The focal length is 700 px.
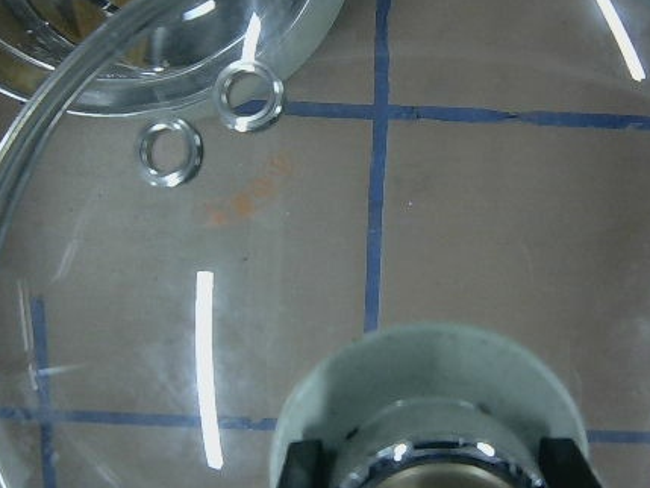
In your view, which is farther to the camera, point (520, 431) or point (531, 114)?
point (531, 114)

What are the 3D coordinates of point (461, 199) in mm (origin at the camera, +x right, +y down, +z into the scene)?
(97, -32, 497)

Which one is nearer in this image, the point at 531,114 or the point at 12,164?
the point at 12,164

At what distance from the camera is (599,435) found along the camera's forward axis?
52.9 cm

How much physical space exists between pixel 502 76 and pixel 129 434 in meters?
0.35

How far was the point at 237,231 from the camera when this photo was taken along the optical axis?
48.9 cm

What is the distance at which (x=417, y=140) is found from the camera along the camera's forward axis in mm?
490

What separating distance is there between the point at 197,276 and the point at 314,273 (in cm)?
8.9

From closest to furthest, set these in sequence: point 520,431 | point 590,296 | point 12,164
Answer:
point 520,431, point 12,164, point 590,296

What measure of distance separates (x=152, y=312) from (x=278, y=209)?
0.363 ft

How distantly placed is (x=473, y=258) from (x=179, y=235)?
206 millimetres

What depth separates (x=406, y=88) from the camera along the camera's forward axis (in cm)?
48.3

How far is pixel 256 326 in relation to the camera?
476mm

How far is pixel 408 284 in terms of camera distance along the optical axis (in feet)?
1.69

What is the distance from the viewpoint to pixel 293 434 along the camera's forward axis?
0.509ft

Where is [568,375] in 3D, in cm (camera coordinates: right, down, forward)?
(18.3, 9.9, 52.0)

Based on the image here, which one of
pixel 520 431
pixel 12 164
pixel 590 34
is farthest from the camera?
pixel 590 34

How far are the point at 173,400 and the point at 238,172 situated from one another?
0.16 metres

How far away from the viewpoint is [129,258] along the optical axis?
0.48 m

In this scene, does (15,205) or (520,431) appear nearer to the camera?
(520,431)

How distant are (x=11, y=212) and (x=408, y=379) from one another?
0.11 meters

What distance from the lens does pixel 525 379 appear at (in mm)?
152

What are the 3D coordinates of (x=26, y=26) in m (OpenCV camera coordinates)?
(-0.170, -0.125, 0.414)
